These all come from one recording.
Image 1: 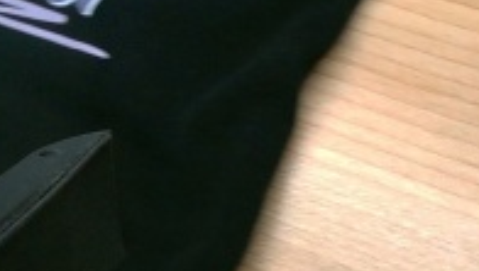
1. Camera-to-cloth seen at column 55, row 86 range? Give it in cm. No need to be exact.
approximately 15cm
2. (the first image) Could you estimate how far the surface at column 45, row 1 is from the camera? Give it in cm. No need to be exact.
approximately 16cm
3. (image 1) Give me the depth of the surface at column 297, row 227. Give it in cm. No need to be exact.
approximately 13cm
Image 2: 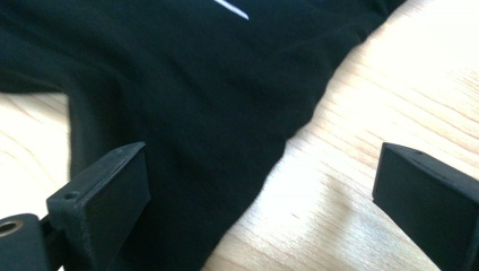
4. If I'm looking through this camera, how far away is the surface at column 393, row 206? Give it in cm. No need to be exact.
approximately 8cm
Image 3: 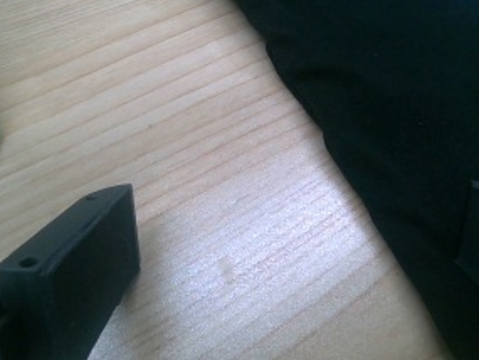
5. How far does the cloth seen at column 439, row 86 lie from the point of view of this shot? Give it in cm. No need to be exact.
approximately 11cm
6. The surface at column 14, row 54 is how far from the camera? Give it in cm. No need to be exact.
approximately 14cm
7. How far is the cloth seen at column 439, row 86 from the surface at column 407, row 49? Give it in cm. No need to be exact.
approximately 2cm
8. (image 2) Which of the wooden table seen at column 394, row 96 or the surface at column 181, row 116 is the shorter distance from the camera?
the surface at column 181, row 116
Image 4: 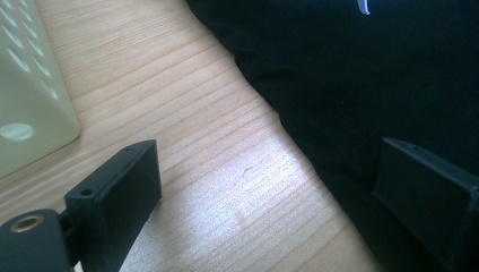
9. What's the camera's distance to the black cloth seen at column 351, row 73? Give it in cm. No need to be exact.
approximately 11cm
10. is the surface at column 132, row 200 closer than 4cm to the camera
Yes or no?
no
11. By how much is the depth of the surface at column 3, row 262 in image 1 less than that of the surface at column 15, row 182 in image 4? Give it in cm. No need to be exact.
4cm
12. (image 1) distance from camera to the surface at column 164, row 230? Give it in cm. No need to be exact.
approximately 13cm
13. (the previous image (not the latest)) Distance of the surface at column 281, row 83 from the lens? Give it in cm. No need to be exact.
approximately 12cm
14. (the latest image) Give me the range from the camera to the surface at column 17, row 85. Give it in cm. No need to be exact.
approximately 8cm
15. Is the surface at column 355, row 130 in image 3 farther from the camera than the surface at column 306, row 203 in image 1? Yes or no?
no
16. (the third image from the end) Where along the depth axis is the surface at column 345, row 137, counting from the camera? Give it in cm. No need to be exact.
approximately 12cm
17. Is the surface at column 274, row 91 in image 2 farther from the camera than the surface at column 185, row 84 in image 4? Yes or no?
no
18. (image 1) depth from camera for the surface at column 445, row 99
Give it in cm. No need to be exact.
approximately 13cm
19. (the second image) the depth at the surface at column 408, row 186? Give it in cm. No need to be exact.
approximately 7cm
